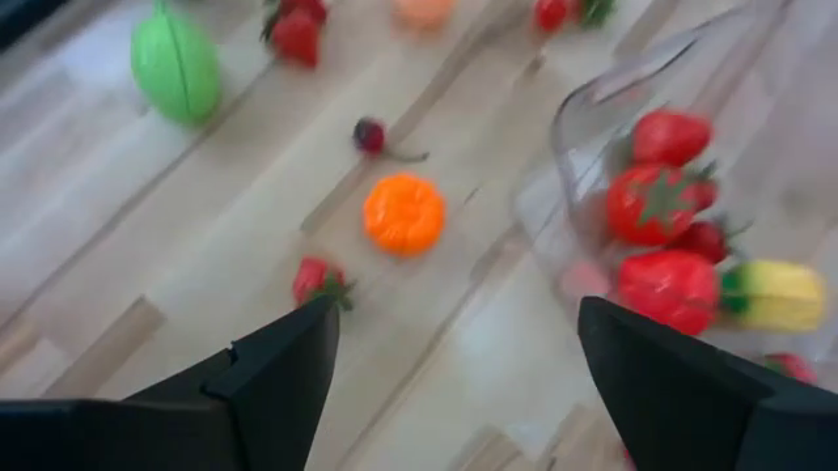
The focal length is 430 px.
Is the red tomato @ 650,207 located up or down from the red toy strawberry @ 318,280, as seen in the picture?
up
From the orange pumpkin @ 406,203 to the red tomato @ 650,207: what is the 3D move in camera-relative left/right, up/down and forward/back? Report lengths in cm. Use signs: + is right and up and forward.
(15.3, -0.2, 0.6)
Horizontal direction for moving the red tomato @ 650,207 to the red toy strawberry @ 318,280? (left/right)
left
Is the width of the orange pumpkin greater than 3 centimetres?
yes
